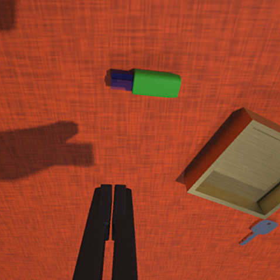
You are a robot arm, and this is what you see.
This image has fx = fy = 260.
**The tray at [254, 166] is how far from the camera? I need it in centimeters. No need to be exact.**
Around 23 cm.

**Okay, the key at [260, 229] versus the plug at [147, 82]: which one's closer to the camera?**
The plug is nearer.

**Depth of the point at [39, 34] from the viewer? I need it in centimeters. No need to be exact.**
Looks like 16 cm.

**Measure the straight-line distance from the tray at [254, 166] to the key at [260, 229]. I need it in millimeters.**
They're about 102 mm apart.

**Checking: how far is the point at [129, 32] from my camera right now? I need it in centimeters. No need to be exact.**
Approximately 16 cm.

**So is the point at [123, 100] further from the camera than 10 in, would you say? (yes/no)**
No

